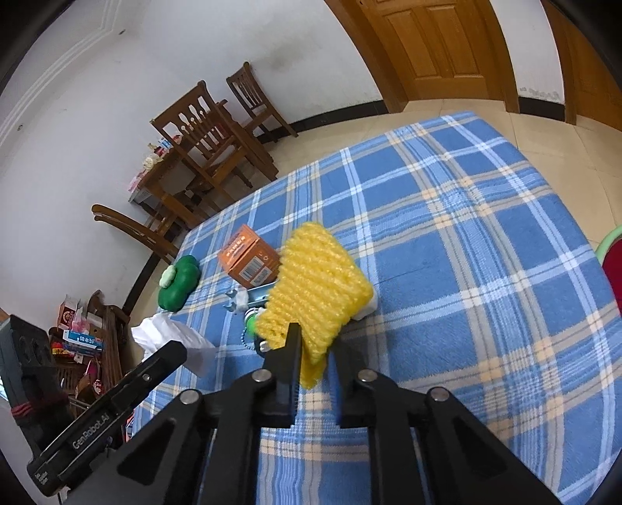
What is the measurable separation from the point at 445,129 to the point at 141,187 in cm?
144.0

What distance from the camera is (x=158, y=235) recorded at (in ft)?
4.635

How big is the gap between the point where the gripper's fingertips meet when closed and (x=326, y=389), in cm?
4.8

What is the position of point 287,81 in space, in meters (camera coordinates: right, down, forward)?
(-0.209, -1.603, 1.556)

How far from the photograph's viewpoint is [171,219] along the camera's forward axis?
1501 millimetres

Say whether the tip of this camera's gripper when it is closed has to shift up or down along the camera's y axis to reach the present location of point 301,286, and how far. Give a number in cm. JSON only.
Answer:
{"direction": "up", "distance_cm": 2.8}

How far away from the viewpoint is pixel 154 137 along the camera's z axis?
1.873 metres

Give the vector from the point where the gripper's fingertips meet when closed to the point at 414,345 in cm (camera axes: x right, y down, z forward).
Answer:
(6.2, 0.9, 0.3)

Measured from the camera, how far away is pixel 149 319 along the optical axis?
158mm

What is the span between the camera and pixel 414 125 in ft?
0.828

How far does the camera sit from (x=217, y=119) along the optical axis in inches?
45.77

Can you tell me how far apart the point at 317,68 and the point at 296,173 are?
1.729m

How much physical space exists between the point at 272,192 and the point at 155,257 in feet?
8.637

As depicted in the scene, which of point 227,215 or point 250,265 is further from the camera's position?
point 227,215

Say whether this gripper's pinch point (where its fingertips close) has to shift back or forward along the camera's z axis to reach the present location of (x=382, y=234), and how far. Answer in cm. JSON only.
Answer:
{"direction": "forward", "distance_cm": 6.1}

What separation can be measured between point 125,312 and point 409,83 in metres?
3.570

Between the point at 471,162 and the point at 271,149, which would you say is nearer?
the point at 471,162

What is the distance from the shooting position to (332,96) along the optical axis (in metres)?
1.552

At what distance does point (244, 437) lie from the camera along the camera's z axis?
0.050m

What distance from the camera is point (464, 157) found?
0.601 feet

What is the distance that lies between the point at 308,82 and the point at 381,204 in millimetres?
1957

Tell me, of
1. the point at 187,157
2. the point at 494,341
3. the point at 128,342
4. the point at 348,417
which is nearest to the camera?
the point at 348,417

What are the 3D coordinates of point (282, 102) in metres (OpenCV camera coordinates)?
(-0.270, -1.551, 1.804)

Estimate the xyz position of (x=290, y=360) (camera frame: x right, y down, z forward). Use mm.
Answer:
(-8, 36, 91)

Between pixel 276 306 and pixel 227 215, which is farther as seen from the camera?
pixel 227 215

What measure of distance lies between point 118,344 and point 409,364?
2.765 meters

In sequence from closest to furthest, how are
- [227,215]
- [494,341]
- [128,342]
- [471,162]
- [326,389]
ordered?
[494,341]
[326,389]
[471,162]
[227,215]
[128,342]
